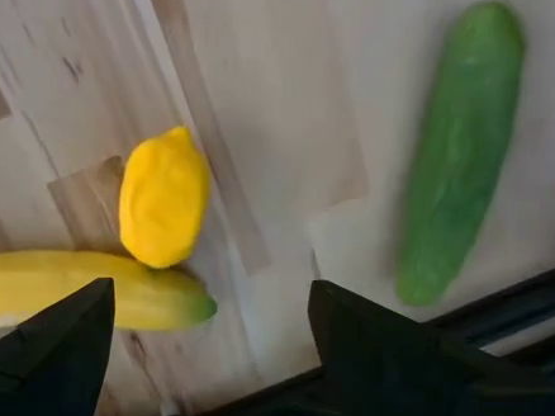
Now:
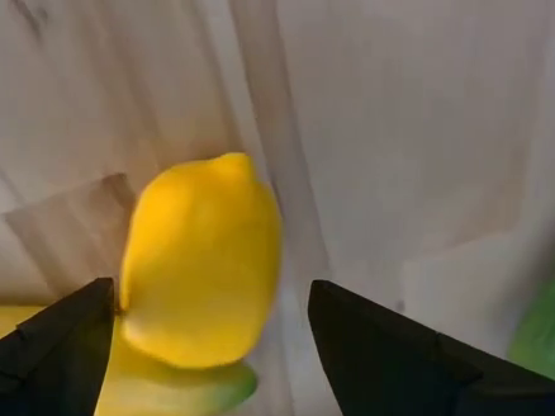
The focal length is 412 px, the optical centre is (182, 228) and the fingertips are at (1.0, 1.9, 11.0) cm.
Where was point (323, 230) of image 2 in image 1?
[246, 194]
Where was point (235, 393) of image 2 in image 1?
[196, 304]
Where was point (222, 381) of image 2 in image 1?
[185, 291]
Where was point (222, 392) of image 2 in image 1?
[189, 302]
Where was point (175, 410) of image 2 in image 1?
[157, 310]
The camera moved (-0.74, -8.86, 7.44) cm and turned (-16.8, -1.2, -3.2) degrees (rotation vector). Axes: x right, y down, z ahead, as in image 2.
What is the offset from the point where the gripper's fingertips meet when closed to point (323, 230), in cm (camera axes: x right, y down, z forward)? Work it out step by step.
Same point in image 1: (246, 194)
Lens distortion: small
Without the rotation = (246, 194) rotated by (16.8, 1.2, 3.2) degrees = (265, 70)
Disparity in y = 70 - 230 = -160 px
Pixels from centre = 70 - 228 = -158 px
Depth = (focal length * move down - pixels from centre * move ahead) / disparity = (412 * (-8.86) - (-158) * 7.44) / (-160) = (-3650.32 - (-1175.52)) / (-160) = -2474.8 / (-160) = 15.5 cm
Right of the camera = (x - centre x) * depth / focal length = (323 - 182) * 15.5 / 412 = 5.3 cm
Down from the camera = (y - centre y) * depth / focal length = (230 - 228) * 15.5 / 412 = 0.1 cm
From the fingertips = (right, down, depth) - fingertips = (5.3, 0.1, 15.5) - (1.0, 1.9, 11.0) = (4.3, -1.8, 4.5) cm
Between the fingers? no
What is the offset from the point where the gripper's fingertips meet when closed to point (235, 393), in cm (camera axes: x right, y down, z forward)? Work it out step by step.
Same point in image 1: (196, 304)
Lens distortion: small
Without the rotation = (196, 304) rotated by (16.8, 1.2, 3.2) degrees = (204, 183)
Disparity in y = 183 - 393 = -210 px
Pixels from centre = 183 - 228 = -45 px
Depth = (focal length * move down - pixels from centre * move ahead) / disparity = (412 * (-8.86) - (-45) * 7.44) / (-210) = (-3650.32 - (-334.8)) / (-210) = -3315.52 / (-210) = 15.8 cm
Right of the camera = (x - centre x) * depth / focal length = (235 - 182) * 15.8 / 412 = 2.0 cm
Down from the camera = (y - centre y) * depth / focal length = (393 - 228) * 15.8 / 412 = 6.3 cm
From the fingertips = (right, down, depth) - fingertips = (2.0, 6.3, 15.8) - (1.0, 1.9, 11.0) = (1.0, 4.4, 4.8) cm
Between the fingers? no
